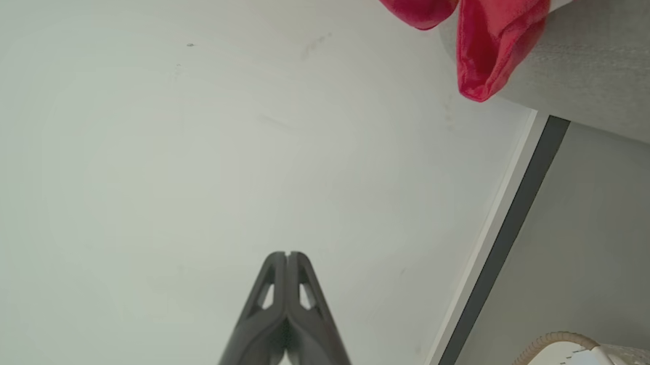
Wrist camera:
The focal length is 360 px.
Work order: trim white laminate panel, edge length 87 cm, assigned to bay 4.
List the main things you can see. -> Gripper, white surface, shiny red item, grey item, tan-rimmed item
Let me know the depth of the point @ <626, 88>. Use inches. -> 8.2 in
What's the z-distance of the point @ <502, 1> from the camera? Use inches. -> 7.4 in
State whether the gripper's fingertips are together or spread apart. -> The fingertips are together.
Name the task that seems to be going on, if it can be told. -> Unclear; nothing is being gripped
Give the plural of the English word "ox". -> Oxen
From where this photo was taken, how far away is the spot at <104, 274>? Use inches. -> 22.3 in
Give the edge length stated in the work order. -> 87 cm
